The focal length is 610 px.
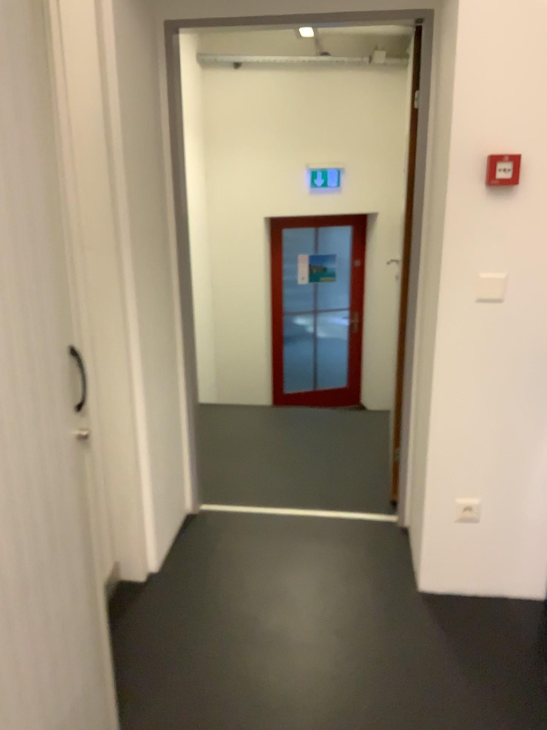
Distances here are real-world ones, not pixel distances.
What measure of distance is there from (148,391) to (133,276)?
431 millimetres

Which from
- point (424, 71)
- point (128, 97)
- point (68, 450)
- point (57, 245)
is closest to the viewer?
point (57, 245)

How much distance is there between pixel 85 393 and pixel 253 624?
1.00 meters

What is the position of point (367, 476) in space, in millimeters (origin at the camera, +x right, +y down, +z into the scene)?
(489, 612, 3131)

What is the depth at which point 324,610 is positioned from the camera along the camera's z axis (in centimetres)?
219

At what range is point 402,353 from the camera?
8.54ft

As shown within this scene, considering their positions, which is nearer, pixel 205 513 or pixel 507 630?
pixel 507 630

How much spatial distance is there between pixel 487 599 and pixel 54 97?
2134mm

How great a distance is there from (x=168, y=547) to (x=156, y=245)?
124 centimetres

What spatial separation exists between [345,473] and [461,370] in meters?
1.29

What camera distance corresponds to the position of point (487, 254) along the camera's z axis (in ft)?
6.24

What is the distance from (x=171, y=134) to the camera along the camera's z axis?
2209mm

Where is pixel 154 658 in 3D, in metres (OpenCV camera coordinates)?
(-0.38, 0.98, 1.97)

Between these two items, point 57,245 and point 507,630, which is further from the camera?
point 507,630

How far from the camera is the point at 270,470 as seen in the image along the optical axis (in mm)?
3207

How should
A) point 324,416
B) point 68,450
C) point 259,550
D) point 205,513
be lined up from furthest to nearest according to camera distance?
1. point 324,416
2. point 205,513
3. point 259,550
4. point 68,450

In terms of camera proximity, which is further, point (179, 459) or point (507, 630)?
point (179, 459)

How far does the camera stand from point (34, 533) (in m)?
1.17

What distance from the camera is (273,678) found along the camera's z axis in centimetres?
189

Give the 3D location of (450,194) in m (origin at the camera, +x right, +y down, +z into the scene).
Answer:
(0.55, -0.50, 1.87)

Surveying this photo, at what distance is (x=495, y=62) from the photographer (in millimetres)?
1752

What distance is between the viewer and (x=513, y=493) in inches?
84.1

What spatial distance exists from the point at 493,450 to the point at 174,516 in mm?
1384
